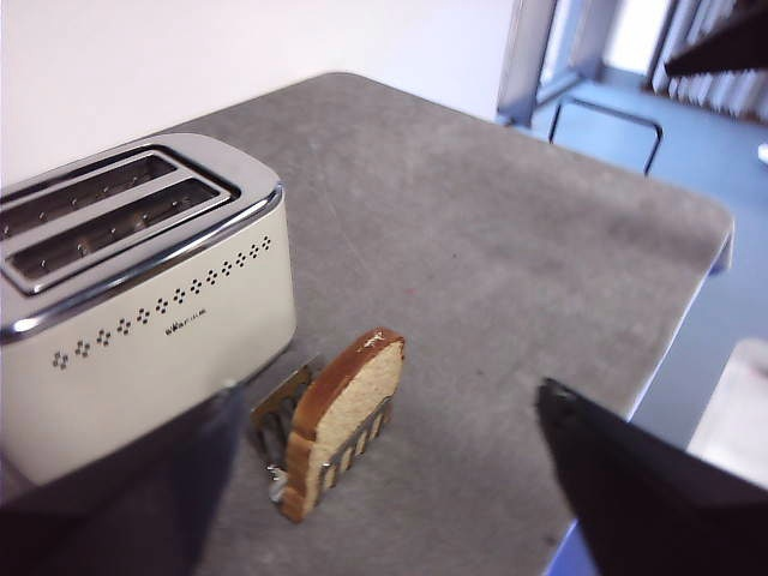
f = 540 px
| gap fingertips the rack located at (x=280, y=413) | 36.6cm. |
| end effector tip to the toaster located at (x=145, y=324) distance | 27.9cm. |
